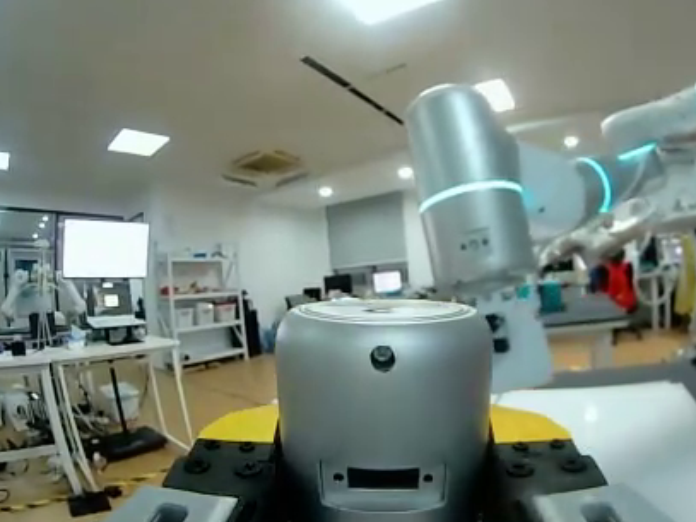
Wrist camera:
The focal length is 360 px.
Of the spot at pixel (233, 385) and the spot at pixel (300, 180), the one sitting further away is the spot at pixel (300, 180).
As for the spot at pixel (236, 146) and the spot at pixel (337, 173), the farther away is the spot at pixel (337, 173).
The spot at pixel (300, 115) is at a depth of 3.3 m.
The spot at pixel (402, 238) has a depth from the camera of 5.3 m.
In this image, the depth of the spot at pixel (171, 254) is roughly 4.4 m.
